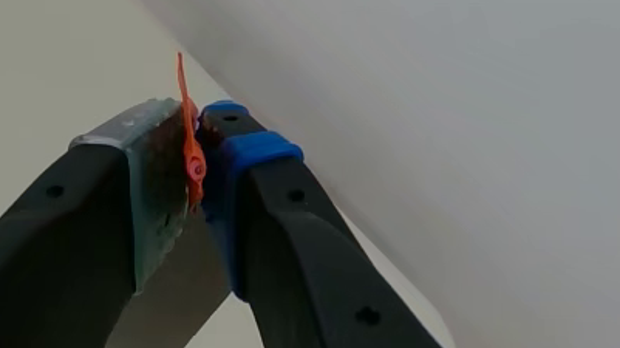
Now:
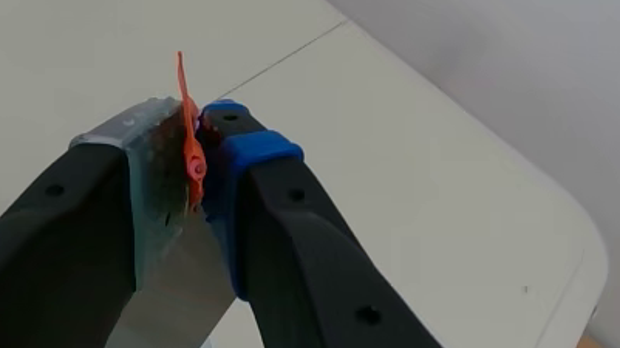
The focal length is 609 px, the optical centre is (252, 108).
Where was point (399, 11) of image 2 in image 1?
[307, 115]
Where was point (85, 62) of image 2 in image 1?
[11, 153]
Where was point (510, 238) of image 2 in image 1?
hidden
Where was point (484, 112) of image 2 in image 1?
[373, 214]
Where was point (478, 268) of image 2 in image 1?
out of view
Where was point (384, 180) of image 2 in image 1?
hidden
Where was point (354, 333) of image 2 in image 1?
on the gripper
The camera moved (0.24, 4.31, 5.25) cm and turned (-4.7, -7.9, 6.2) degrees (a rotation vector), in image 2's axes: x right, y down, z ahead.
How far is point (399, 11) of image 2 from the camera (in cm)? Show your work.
Same point in image 1: (307, 115)
Lens distortion: small
Without the rotation = (307, 115) rotated by (4.7, 7.9, -6.2) degrees = (391, 54)
Shift in y = 54 - 11 = 43 px
Pixels from centre = 54 - 108 = -54 px
Depth = (focal length · move down - pixels from centre · move ahead) / shift = (609 · 4.31 - (-54) · 5.25) / 43 = (2624.79 - (-283.5)) / 43 = 2908.29 / 43 = 67.6 cm
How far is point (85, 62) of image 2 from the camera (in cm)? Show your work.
Same point in image 1: (11, 153)
Lens distortion: small
Without the rotation = (11, 153) rotated by (4.7, 7.9, -6.2) degrees = (108, 122)
Shift in y = 122 - 62 = 60 px
Pixels from centre = 122 - 108 = 14 px
Depth = (focal length · move down - pixels from centre · move ahead) / shift = (609 · 4.31 - 14 · 5.25) / 60 = (2624.79 - 73.5) / 60 = 2551.29 / 60 = 42.5 cm
